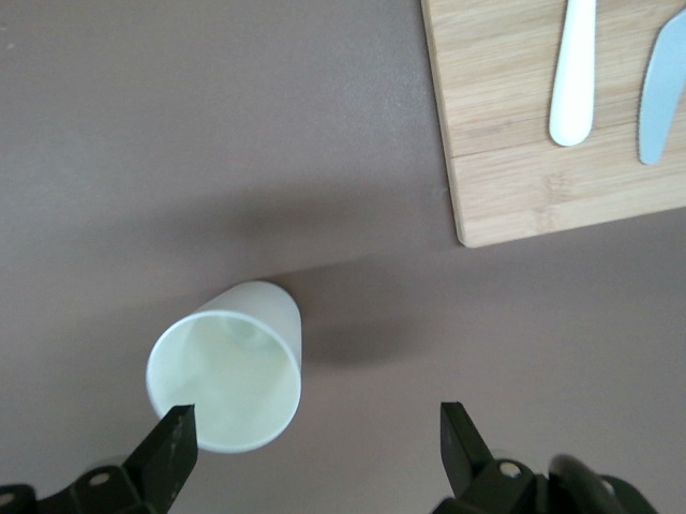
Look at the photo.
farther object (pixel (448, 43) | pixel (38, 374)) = pixel (38, 374)
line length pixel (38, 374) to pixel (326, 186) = 0.240 meters
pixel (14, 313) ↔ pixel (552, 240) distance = 0.357 meters
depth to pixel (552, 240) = 0.261 meters
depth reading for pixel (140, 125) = 0.246 meters
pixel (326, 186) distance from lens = 0.254 meters
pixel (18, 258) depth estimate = 0.266 meters
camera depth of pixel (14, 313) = 0.276 meters
